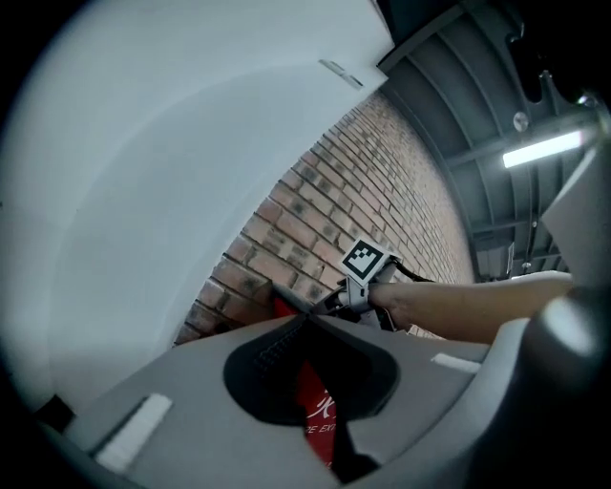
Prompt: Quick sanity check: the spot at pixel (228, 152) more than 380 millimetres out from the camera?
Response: No.

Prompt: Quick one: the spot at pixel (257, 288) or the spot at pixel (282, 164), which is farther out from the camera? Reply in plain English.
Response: Of the spot at pixel (282, 164) and the spot at pixel (257, 288), the one sitting further away is the spot at pixel (282, 164).

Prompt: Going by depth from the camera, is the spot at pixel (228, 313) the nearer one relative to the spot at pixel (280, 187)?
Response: Yes.

